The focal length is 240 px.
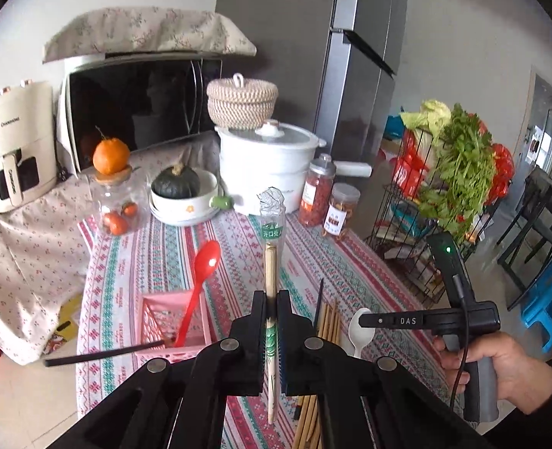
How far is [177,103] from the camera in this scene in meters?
0.57

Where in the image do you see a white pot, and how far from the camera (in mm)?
(268,162), 471 mm

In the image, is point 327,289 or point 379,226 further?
point 379,226

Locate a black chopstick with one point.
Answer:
(102, 355)

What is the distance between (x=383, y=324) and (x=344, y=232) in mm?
306

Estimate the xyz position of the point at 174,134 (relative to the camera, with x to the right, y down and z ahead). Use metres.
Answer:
(-0.296, -0.269, 0.613)

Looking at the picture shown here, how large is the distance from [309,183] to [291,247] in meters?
0.15

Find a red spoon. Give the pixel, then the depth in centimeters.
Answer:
(202, 274), 24.7 centimeters

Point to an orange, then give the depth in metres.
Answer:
(111, 156), 0.373 metres

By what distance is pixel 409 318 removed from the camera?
0.669 ft

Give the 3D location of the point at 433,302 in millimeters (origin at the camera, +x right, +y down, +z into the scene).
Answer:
(450, 215, 537)

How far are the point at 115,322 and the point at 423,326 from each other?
413 mm

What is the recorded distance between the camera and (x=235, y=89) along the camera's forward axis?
0.45 metres

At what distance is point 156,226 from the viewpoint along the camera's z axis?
0.48 metres

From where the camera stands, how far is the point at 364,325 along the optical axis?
0.872 ft

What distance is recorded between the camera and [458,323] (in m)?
0.17

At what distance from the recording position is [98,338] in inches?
9.84

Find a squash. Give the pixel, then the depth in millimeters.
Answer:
(183, 193), 460 millimeters

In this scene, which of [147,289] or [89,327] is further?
[147,289]

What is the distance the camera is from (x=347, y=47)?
1.759 ft

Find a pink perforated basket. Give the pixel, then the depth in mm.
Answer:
[172, 322], 267 mm

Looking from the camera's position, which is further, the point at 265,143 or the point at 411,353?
the point at 265,143

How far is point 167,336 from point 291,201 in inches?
15.40
